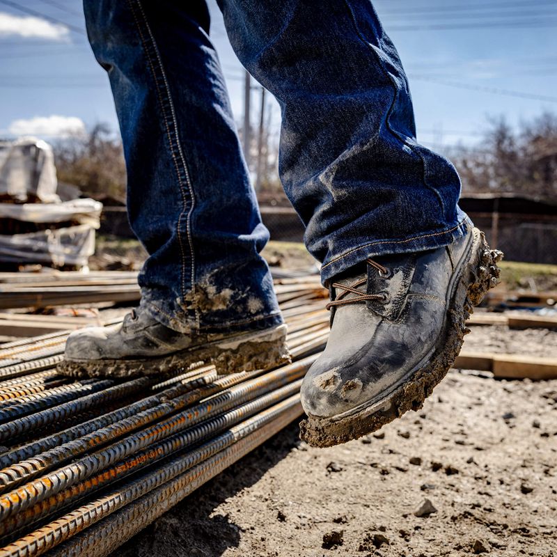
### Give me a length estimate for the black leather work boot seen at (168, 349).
0.29 m

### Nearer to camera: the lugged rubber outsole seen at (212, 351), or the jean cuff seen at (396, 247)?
the jean cuff

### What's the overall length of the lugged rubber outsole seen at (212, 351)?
0.29 m

